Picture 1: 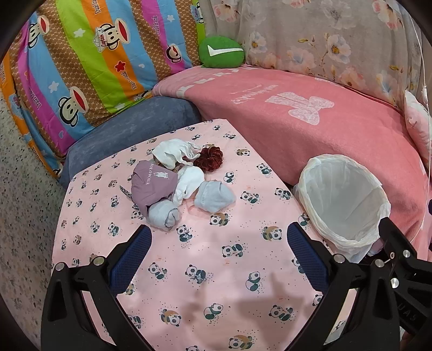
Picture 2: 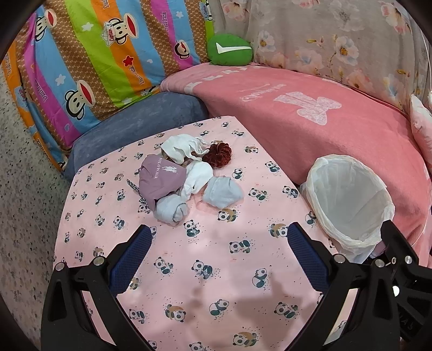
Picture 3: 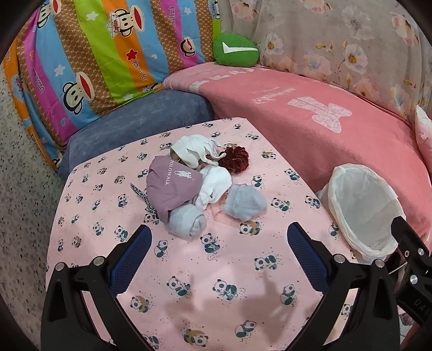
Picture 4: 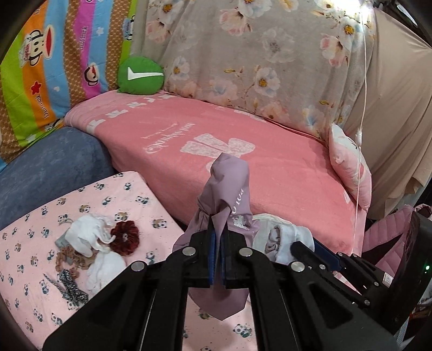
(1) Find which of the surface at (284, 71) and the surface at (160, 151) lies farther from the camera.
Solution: the surface at (284, 71)
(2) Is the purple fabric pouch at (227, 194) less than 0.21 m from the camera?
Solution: yes
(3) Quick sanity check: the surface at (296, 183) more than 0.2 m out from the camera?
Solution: yes
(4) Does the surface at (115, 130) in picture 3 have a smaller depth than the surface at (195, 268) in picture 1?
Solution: no
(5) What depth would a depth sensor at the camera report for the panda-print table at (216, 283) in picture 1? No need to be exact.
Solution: 0.22 m
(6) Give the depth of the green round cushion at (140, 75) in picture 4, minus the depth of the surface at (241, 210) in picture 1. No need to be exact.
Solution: 0.57 m
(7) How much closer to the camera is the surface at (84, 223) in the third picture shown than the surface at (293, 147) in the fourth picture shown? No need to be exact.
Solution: 0.46 m
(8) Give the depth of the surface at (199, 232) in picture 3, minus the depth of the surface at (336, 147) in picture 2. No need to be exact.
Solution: -0.10 m
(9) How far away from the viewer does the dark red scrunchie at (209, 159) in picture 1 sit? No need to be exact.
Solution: 0.37 m
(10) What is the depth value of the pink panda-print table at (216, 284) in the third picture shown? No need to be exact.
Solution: 0.21 m
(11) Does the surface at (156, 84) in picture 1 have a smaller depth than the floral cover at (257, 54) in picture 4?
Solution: no
